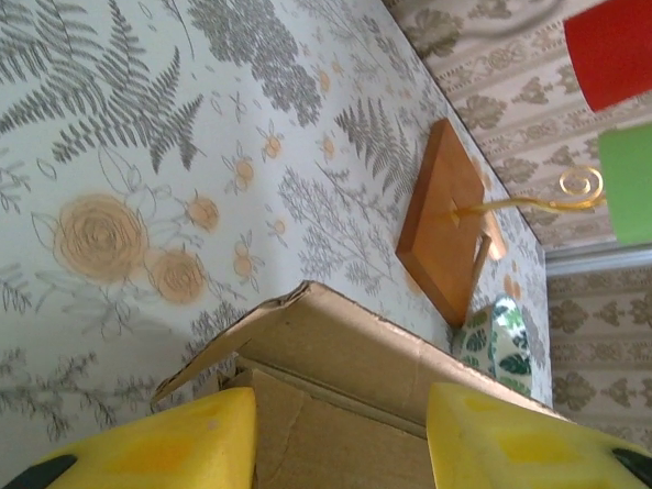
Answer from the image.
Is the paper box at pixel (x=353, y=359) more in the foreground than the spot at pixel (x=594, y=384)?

yes

